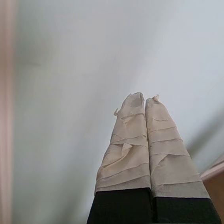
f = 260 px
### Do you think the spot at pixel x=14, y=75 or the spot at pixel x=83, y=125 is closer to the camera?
spot at pixel x=14, y=75

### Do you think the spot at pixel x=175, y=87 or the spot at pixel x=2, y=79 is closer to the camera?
spot at pixel x=2, y=79

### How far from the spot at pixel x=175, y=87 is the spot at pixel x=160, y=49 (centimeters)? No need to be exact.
10

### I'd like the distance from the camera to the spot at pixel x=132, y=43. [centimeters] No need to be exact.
25

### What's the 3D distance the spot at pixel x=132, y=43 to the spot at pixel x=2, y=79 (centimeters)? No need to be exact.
12

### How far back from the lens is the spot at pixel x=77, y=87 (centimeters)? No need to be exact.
26

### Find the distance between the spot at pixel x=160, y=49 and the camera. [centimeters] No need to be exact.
28

